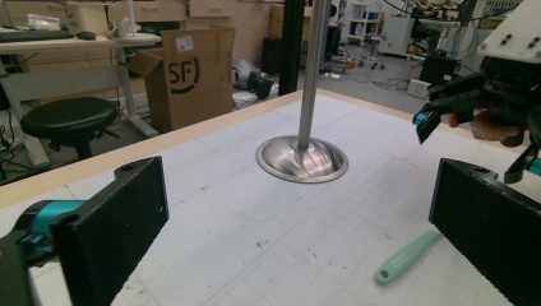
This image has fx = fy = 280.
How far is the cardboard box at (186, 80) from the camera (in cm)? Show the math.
Actual size: about 57.0 cm
Edges: (144, 82), (232, 78)
Size in pixels = sqrt((232 - 144)^2 + (82 - 78)^2) = 88 px
Distance from the camera = focal length * actual size / size in pixels = 280 * 57.0 / 88 = 181.4 cm
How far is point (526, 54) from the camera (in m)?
0.246
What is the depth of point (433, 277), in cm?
27.1
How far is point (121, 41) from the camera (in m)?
1.374
